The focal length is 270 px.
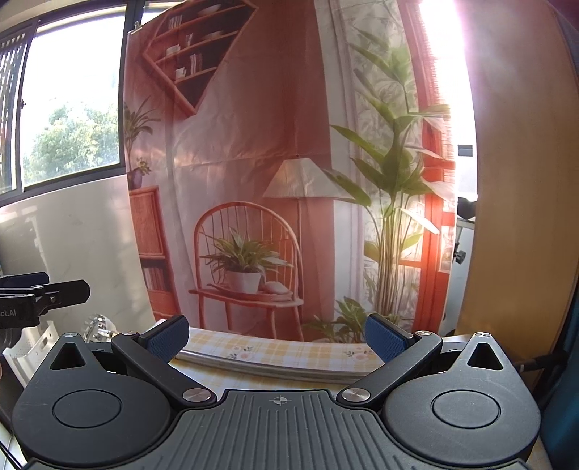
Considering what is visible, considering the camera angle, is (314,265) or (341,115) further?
(314,265)

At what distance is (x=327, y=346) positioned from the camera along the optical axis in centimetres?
61.4

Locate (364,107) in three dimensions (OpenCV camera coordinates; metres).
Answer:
(0.250, -0.417, 0.669)

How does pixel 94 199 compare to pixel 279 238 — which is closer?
pixel 279 238

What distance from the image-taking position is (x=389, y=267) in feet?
2.58

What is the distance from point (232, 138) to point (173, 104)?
29.8 centimetres

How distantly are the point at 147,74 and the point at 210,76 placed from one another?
1.089ft

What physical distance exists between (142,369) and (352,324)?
2.958 feet

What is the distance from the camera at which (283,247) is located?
881 millimetres

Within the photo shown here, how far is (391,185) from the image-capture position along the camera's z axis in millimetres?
716

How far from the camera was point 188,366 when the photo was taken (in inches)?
21.98

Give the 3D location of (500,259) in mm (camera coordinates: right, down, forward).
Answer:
(529, 16, 479)

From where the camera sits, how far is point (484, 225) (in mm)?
512

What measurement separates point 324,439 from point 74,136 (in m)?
1.79

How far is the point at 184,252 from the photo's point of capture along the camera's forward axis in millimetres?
1007

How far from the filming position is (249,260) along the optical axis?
0.93 m

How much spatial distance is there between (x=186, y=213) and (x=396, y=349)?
3.128 ft

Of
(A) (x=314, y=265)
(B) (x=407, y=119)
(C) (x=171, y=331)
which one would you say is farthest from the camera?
(A) (x=314, y=265)

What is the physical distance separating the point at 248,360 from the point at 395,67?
0.89m

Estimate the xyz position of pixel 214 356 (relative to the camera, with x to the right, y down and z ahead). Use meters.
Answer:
(-0.138, 0.229, 0.555)

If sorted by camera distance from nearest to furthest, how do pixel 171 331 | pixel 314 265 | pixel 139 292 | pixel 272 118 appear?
pixel 171 331
pixel 272 118
pixel 314 265
pixel 139 292

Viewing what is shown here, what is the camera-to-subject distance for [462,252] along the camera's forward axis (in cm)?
86.9

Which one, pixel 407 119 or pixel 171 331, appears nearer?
pixel 171 331
